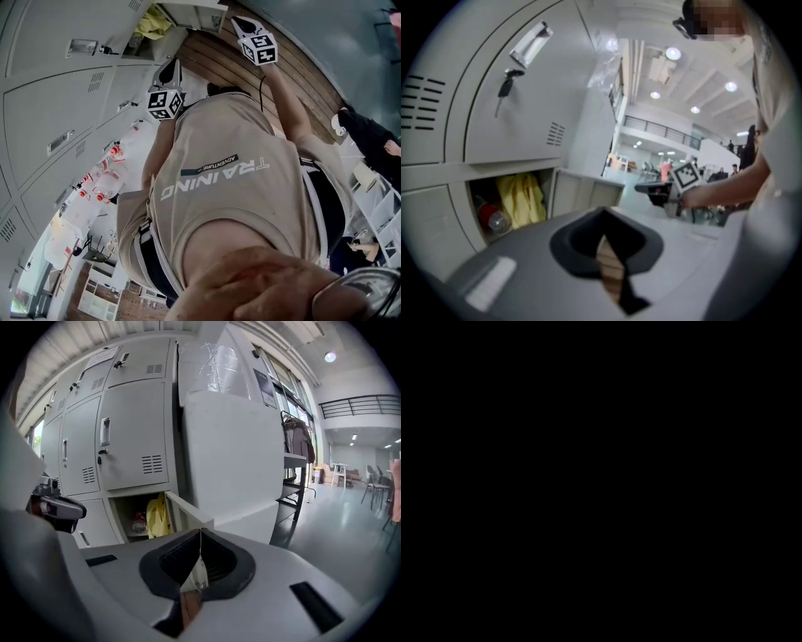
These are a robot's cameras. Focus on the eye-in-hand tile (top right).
real distance the point at (x=600, y=141) to the yellow cloth at (x=523, y=197) = 0.449 m.
camera depth of the yellow cloth at (x=523, y=197) = 0.266 m.
the door at (x=584, y=192) depth = 0.318 m.
farther-by the point at (x=680, y=102) vs the point at (x=599, y=203) = 3.845 m.
distance from the point at (x=680, y=102) to the door at (x=584, y=192) = 7.139 m.
